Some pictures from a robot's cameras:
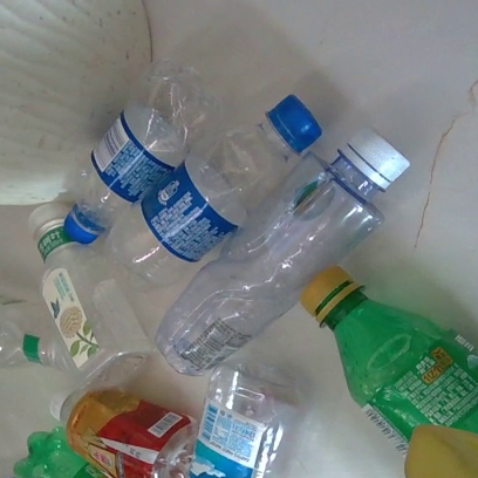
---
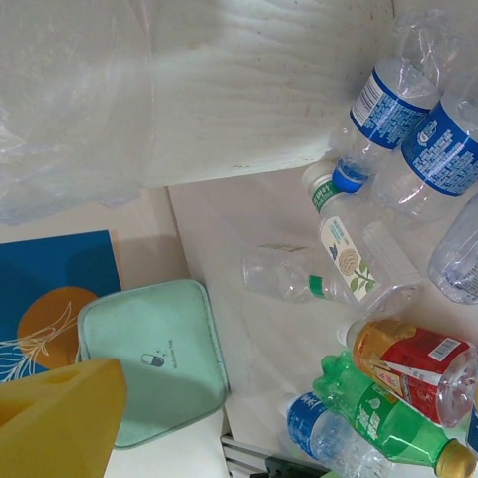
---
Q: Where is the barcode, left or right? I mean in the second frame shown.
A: right
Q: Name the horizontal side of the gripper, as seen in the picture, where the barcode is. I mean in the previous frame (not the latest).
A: left
